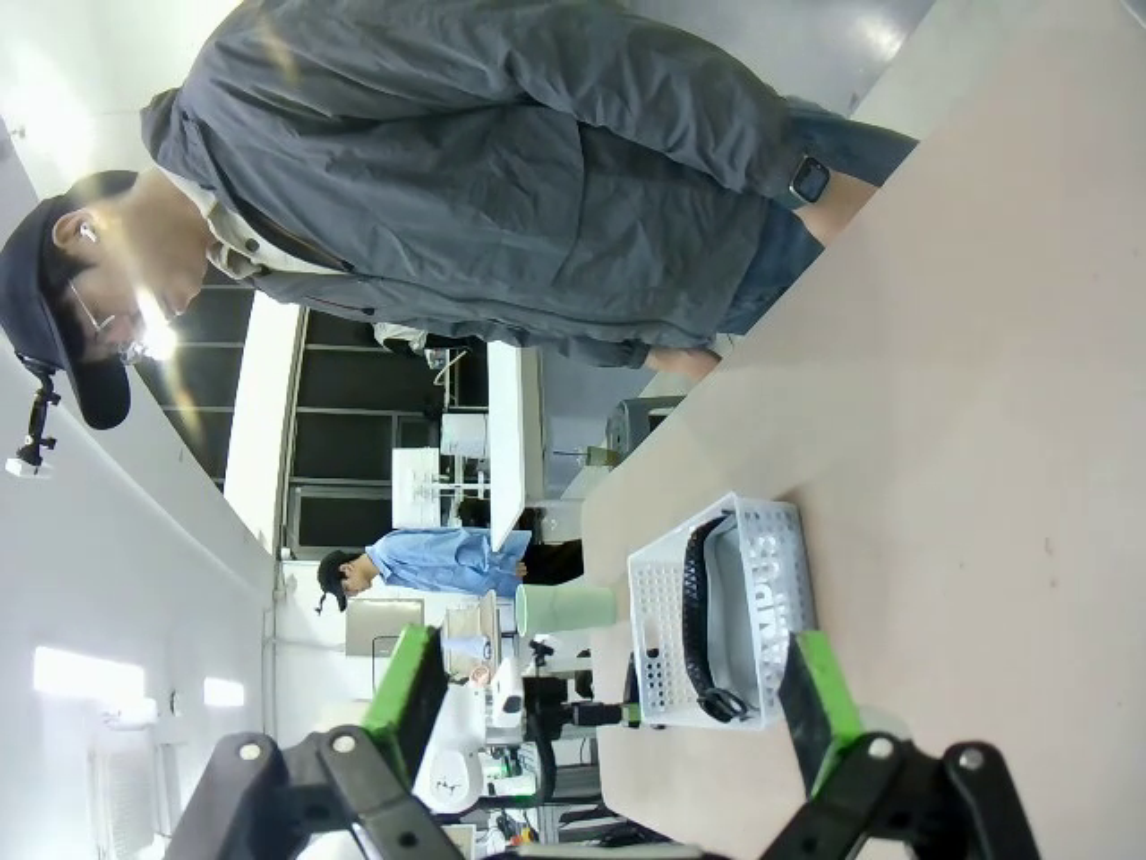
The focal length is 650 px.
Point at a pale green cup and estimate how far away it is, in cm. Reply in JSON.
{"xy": [547, 608], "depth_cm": 102.7}
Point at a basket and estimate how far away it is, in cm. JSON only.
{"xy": [778, 608], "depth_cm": 53.0}
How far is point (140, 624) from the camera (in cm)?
258.4
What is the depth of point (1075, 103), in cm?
26.8
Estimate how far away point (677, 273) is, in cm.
65.6
